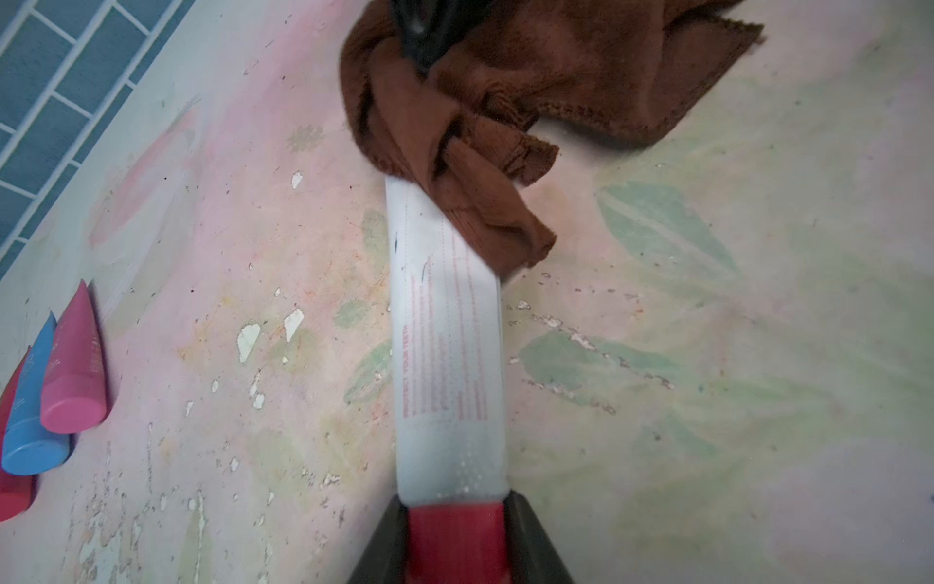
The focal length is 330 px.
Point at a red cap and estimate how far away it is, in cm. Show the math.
Pixel: (455, 534)
Opposite edges: (408, 543), (506, 543)
Apparent size = 506 - 408 = 98 px
True size ≈ 2.3 cm
Depth = focal length × true size / apparent size = 330 × 2.3 / 98 = 7.7 cm
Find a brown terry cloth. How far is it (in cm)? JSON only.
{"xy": [611, 65], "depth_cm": 11.6}
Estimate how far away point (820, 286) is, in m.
0.092
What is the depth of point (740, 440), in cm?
9.0
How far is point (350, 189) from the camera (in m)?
0.181
